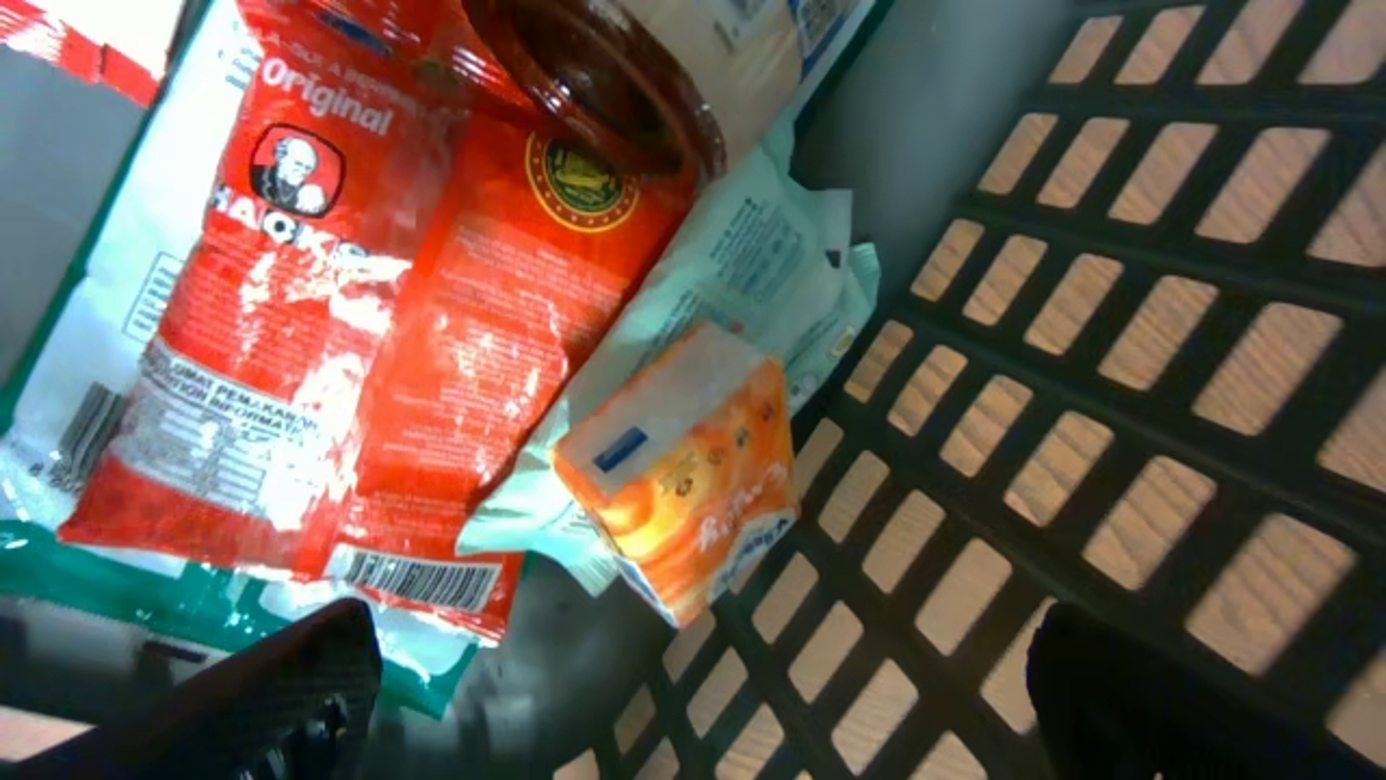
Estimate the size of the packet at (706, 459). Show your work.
Physical size ≈ 5.1 cm
Opposite edges: (611, 542), (785, 392)
Size in pixels = sqrt((785 - 611)^2 + (542 - 392)^2) = 230 px
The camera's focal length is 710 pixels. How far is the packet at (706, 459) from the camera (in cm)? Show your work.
Distance = focal length * physical size / size in pixels = 710 * 5.1 / 230 = 15.7 cm
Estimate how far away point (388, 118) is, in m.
0.143
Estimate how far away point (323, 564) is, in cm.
17.3
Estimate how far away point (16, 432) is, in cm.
16.8
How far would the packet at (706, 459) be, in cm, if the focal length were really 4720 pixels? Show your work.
Distance = focal length * physical size / size in pixels = 4720 * 5.1 / 230 = 104.7 cm
